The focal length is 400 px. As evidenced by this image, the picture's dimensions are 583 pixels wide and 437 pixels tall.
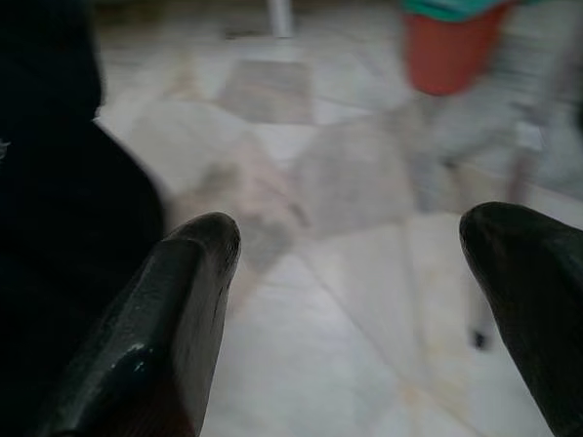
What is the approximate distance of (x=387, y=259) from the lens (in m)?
0.807

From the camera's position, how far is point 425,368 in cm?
69.0

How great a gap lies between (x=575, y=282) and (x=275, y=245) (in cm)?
79.1

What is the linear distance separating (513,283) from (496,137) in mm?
982

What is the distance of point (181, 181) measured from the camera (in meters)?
0.956

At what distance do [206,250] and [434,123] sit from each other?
1.003m

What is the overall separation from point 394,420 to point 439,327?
0.186m

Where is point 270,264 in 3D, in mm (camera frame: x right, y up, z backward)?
(-44, -97, -828)

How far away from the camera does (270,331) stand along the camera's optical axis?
0.768 meters

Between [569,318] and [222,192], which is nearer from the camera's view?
[569,318]

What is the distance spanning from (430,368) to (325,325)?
0.197 m

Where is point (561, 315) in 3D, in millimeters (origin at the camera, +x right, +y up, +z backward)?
(44, -16, -64)

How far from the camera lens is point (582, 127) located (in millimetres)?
886

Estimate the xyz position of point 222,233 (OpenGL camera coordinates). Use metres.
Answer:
(-0.015, -0.003, -0.086)

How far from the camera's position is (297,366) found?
0.729 m

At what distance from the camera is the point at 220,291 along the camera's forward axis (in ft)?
0.269

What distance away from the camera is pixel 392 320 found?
746 mm

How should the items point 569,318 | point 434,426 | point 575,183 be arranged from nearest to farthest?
point 569,318 → point 434,426 → point 575,183

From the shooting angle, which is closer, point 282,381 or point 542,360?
point 542,360

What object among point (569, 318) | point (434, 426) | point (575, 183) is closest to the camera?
point (569, 318)

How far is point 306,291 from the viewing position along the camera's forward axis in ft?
2.609

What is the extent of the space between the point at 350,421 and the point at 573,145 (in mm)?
778

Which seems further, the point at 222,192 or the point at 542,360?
the point at 222,192
